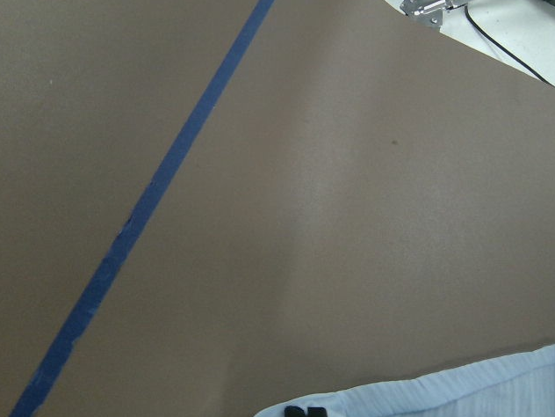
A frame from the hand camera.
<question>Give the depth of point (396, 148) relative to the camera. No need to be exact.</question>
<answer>About 11 inches.</answer>
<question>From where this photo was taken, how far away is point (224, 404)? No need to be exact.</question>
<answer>About 8 inches.</answer>
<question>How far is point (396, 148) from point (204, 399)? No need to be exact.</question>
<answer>About 7 inches.</answer>
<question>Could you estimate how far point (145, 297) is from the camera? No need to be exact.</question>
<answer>About 8 inches.</answer>
